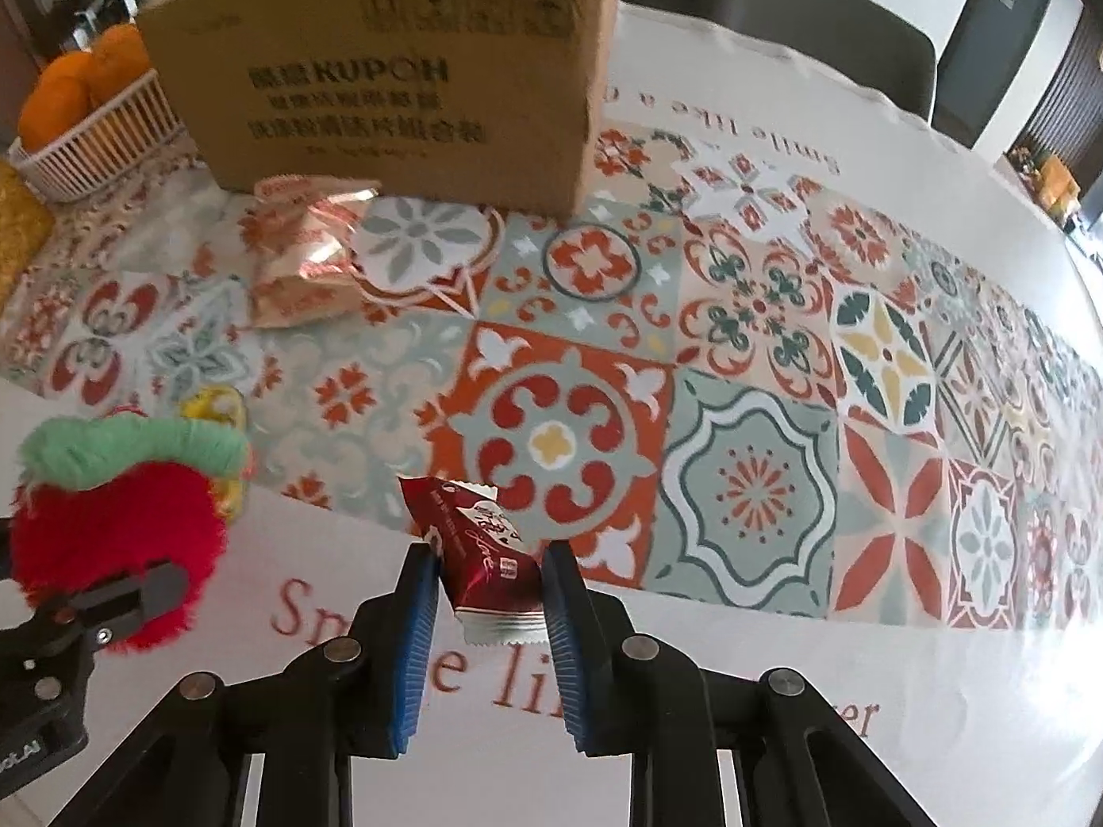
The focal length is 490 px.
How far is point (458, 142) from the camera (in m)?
0.20
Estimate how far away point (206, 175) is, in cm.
27.6
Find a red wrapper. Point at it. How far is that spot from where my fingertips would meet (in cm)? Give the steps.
Where the fingertips would meet: at (491, 565), depth ≈ 12.9 cm
Red wrapper: at (490, 576), depth ≈ 10.7 cm
Ahead = object depth − fingertip depth = 10.7 − 12.9 = -2.2 cm
Right of the fingertips ≈ 0.0 cm
Down from the fingertips ≈ -0.4 cm
Total distance = √(ahead² + right² + down²) = √((-2.2)² + 0.0² + (-0.4)²) = 2.2 cm
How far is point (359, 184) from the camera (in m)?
0.22
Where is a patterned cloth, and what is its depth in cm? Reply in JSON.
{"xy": [728, 380], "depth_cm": 20.3}
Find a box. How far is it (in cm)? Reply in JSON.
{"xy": [429, 50], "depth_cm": 15.2}
